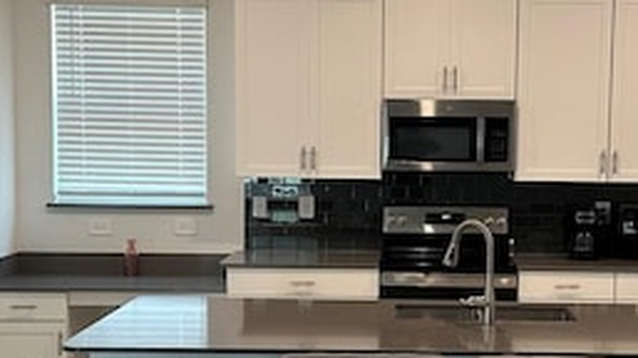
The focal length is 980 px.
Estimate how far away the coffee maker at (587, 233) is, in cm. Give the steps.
Opposite edges: (592, 201), (592, 260)
Actual size ≈ 34.7 cm
Size in pixels = 260 - 201 = 59 px
Distance = focal length * actual size / size in pixels = 980 * 34.7 / 59 = 576.4 cm
